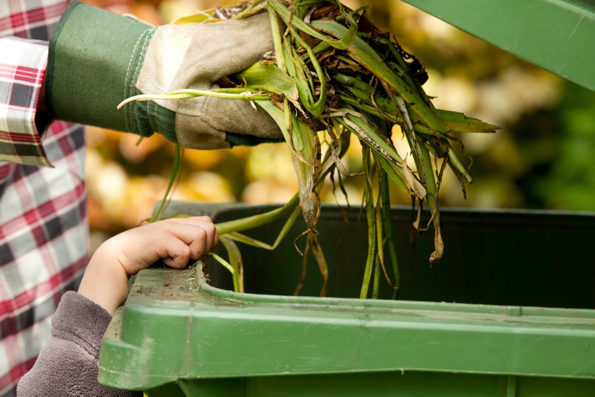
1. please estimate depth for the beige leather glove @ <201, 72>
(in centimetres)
about 77.0 centimetres
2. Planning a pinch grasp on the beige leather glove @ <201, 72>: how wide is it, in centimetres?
about 12.0 centimetres
